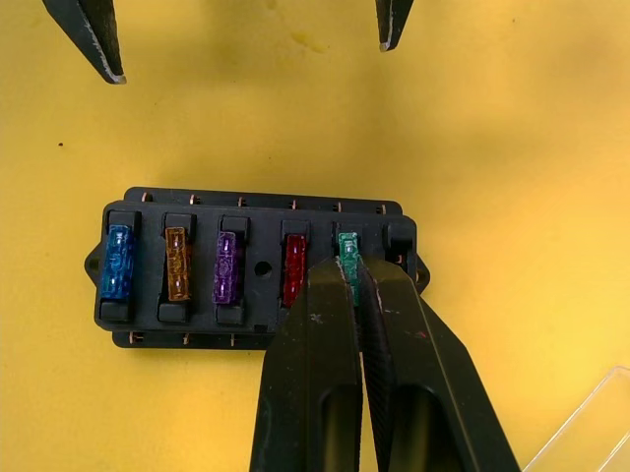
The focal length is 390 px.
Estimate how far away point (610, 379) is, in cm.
14.5
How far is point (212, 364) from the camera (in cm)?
13.1
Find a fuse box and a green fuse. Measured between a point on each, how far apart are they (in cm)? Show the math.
Fuse box: at (202, 269), depth ≈ 11.1 cm
Green fuse: at (348, 240), depth ≈ 10.7 cm
Offset across the image ≈ 4.3 cm
Depth offset = 11.1 − 10.7 = 0.4 cm
Straight-line distance = √(offset across the image² + depth offset²) = √(4.3² + 0.4²) = 4.3 cm
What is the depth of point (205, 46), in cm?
14.6
